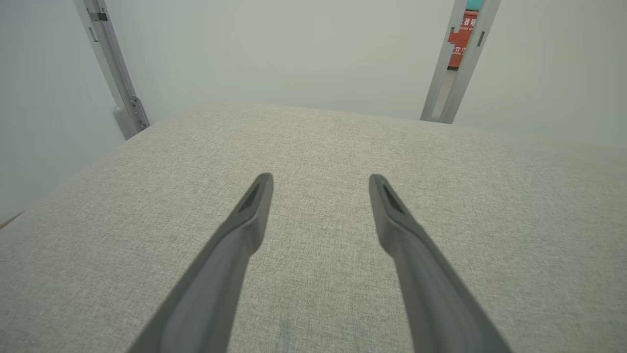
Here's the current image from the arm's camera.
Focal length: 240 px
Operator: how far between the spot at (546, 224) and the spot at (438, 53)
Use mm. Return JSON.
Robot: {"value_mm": 543}
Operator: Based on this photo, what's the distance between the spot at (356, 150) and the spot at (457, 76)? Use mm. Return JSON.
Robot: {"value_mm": 526}
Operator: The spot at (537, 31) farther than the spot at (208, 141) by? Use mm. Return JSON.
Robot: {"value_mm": 217}
